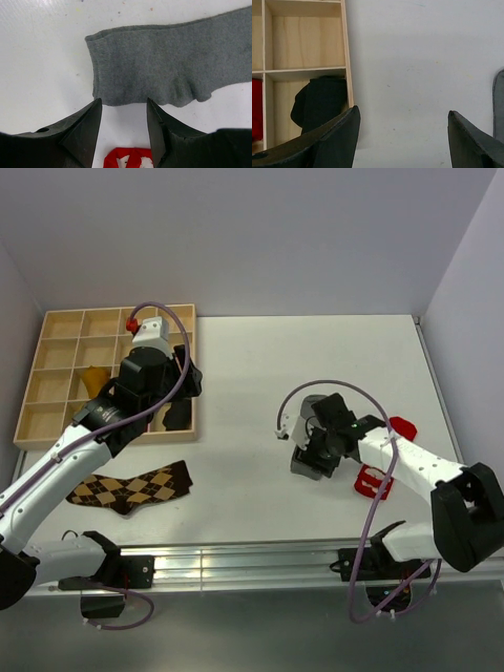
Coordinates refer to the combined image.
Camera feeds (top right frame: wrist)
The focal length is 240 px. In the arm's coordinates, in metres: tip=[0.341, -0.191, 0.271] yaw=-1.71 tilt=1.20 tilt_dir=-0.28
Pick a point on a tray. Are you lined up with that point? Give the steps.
Tray: at (343, 29)
Going straight down, the gripper lands at: (355, 141)
Offset right in the image ≈ -0.038 m
Offset up in the image ≈ 0.161 m
Image right, in the arm's axes = (cos(yaw), sin(yaw)) = (cos(-1.71), sin(-1.71)) = (-0.139, -0.990)
Image up, in the arm's axes = (-sin(yaw), cos(yaw)) = (0.990, -0.139)
Move = offset right · image right + offset up · image up = -0.038 · (-0.139, -0.990) + 0.161 · (0.990, -0.139) = (0.165, 0.015) m
Target = tip + move = (0.341, -0.191) + (0.165, 0.015) = (0.506, -0.176) m
Distance to move = √(0.165² + 0.015²) = 0.166 m
Lined up (within 0.02 m)? 0.166 ≥ 0.02, so no
